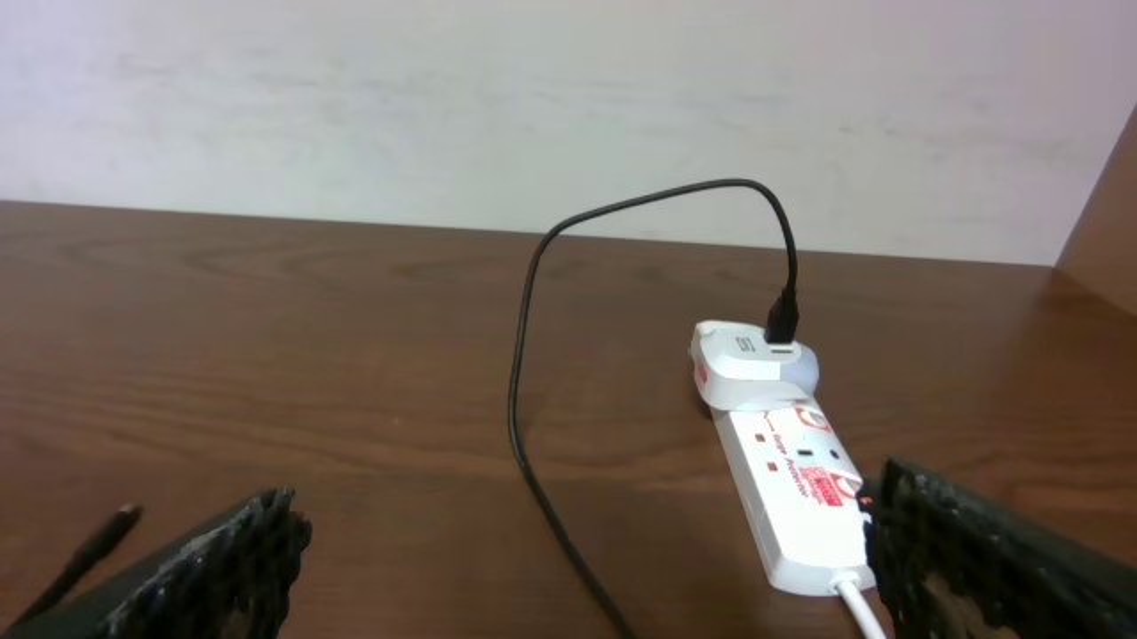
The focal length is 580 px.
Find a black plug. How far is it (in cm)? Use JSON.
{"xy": [784, 311], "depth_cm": 33.7}
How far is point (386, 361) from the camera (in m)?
0.403
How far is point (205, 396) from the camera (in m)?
0.360
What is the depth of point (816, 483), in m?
0.292
